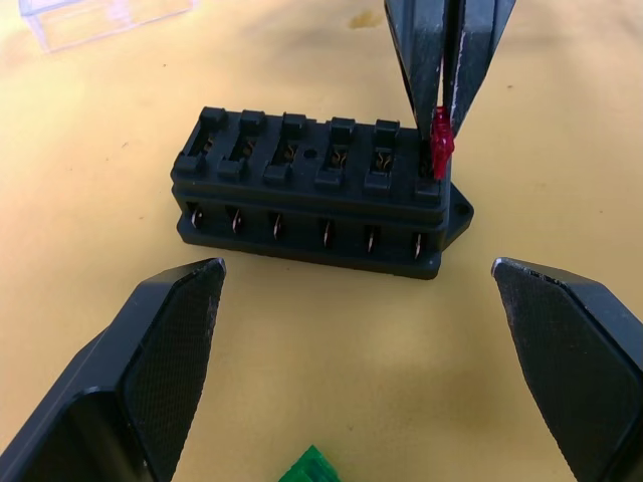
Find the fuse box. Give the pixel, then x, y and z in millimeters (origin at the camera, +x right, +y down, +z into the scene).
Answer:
(316, 191), at (-2, -14, 118)

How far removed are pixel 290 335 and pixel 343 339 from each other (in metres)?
0.015

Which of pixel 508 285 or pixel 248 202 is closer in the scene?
pixel 508 285

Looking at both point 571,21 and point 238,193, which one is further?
point 571,21

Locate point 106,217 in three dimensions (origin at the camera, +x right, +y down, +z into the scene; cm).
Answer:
(-8.0, -0.8, 14.6)

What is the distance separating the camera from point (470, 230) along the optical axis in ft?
0.433

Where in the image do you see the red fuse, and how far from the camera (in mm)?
[439,153], 107 mm

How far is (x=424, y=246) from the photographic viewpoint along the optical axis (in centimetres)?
12.1

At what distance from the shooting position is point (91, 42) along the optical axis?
20.7cm

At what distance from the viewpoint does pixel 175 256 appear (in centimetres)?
13.6

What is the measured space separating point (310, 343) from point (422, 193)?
5.3cm

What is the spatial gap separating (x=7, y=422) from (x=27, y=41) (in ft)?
0.662

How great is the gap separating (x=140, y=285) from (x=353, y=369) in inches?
2.48

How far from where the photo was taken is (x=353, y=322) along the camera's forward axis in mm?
119

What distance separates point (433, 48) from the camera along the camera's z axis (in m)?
0.100

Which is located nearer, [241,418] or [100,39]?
[241,418]

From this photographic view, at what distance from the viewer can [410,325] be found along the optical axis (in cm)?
11.6

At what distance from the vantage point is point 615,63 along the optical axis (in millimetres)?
171

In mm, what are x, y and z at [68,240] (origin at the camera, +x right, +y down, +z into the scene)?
(-92, 1, 141)
